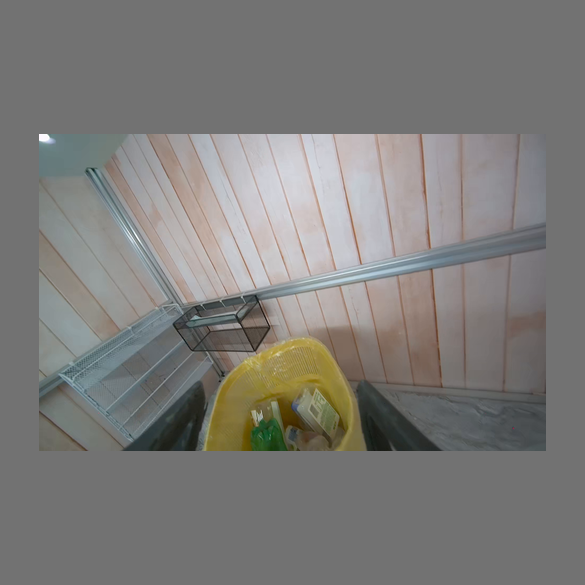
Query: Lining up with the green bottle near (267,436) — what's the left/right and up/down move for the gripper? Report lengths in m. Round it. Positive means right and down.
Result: -0.03, 0.31
